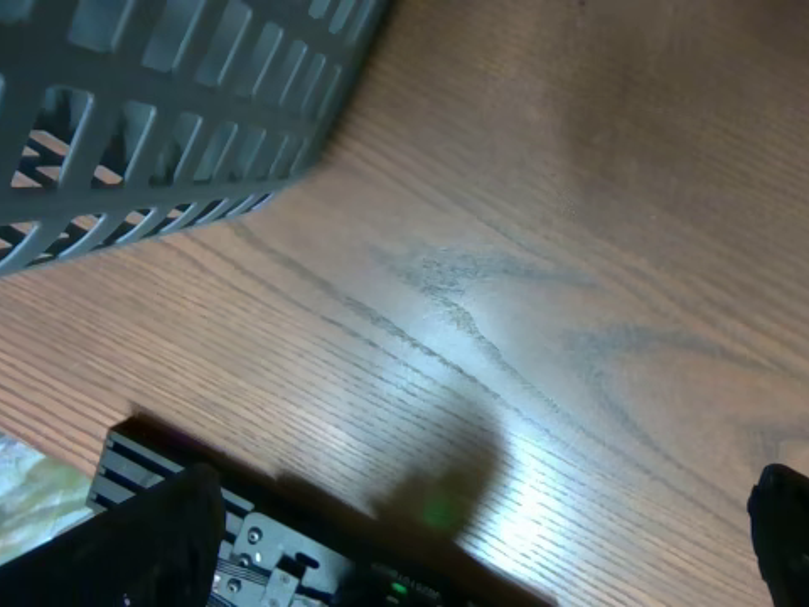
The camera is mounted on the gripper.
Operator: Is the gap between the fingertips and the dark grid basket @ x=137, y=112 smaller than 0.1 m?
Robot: no
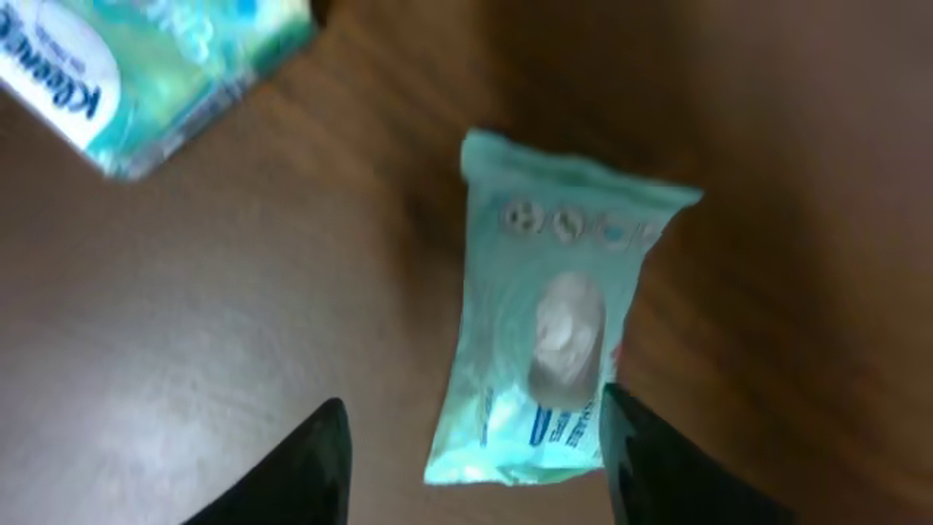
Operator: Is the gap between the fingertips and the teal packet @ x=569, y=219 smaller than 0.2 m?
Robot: yes
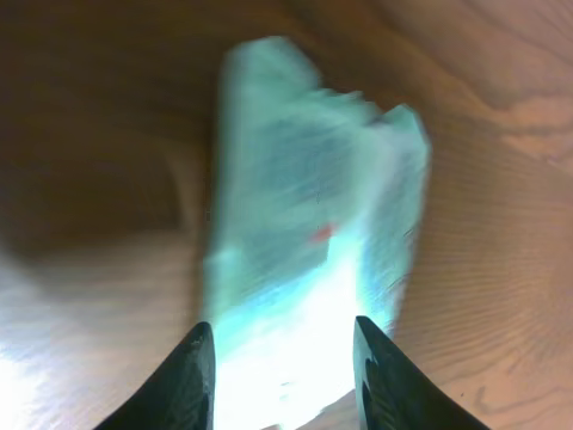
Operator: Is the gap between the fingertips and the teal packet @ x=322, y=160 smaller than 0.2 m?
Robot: yes
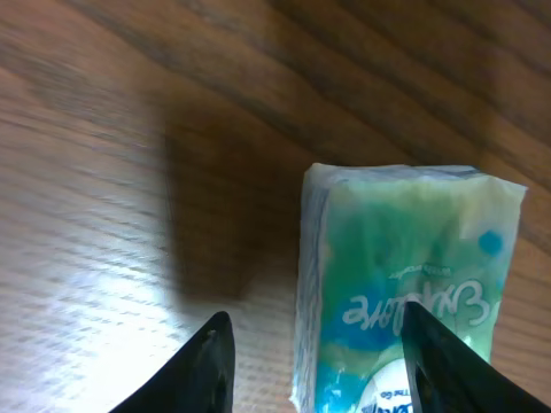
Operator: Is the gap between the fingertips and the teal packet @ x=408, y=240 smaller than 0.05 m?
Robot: yes
